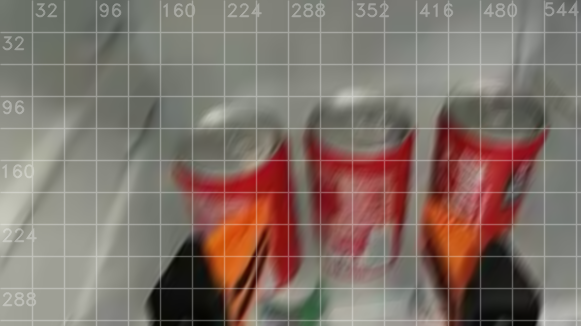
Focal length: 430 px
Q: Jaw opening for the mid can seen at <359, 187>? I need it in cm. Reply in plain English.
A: The mid can seen at <359, 187> measures 5.3 centimeters across.
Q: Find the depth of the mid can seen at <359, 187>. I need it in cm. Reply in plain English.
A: The image puts the mid can seen at <359, 187> at a depth of 22.1 centimeters.
